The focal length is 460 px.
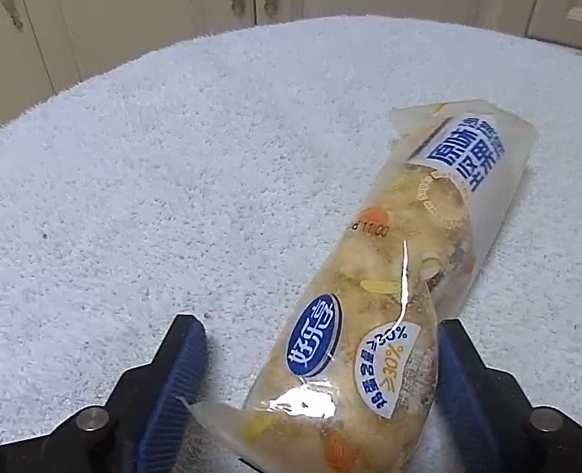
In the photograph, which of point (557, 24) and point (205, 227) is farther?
point (557, 24)

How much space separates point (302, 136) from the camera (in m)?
0.20

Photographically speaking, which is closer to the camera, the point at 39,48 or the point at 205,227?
the point at 205,227

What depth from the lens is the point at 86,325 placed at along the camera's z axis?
147mm

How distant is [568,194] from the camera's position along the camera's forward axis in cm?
18.0

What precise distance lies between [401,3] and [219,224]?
54.6cm

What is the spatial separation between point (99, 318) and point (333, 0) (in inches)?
22.90

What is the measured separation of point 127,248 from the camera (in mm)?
165

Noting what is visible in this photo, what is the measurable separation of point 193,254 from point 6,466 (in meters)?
0.10

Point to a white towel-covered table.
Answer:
(136, 210)

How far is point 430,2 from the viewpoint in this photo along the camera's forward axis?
57.8 cm

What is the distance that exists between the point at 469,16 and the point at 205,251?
1.928 feet

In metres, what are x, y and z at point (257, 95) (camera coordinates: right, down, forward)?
(-0.016, -0.064, 0.212)

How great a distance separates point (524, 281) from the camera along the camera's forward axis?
0.518 feet

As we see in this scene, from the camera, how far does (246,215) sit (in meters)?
0.17

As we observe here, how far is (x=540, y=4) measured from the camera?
1.777ft

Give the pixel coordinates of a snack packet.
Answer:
[389, 307]

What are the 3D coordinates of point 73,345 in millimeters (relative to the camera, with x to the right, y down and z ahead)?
(-71, 36, 142)
